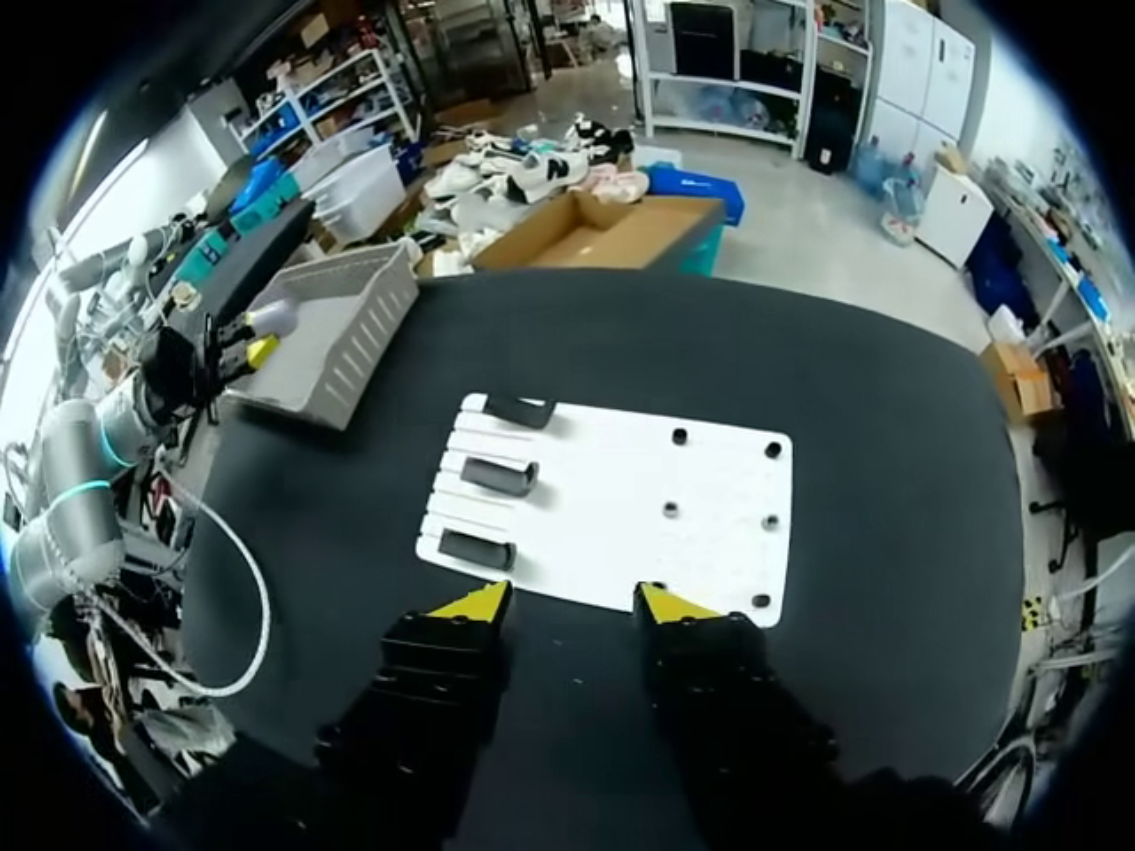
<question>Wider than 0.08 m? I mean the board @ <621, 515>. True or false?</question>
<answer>True.</answer>
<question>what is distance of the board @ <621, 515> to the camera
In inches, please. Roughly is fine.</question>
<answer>11 in.</answer>
